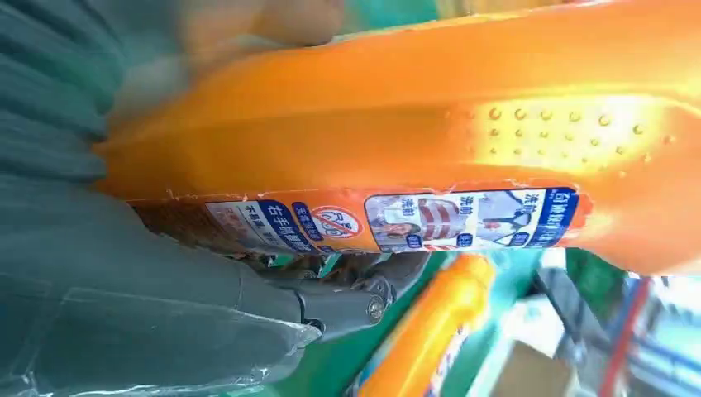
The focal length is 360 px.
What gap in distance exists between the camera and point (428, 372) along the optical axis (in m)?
0.350

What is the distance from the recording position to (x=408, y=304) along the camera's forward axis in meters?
0.410

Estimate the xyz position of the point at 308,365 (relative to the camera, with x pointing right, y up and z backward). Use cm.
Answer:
(-3.8, -14.8, -32.3)

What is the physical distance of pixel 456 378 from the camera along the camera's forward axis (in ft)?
1.929

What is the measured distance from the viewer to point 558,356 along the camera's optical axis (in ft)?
2.541

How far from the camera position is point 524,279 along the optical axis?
69.3cm

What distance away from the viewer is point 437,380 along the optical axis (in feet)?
1.184

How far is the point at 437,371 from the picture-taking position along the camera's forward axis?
0.359 meters

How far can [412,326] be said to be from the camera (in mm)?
379

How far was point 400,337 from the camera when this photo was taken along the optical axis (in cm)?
37.5
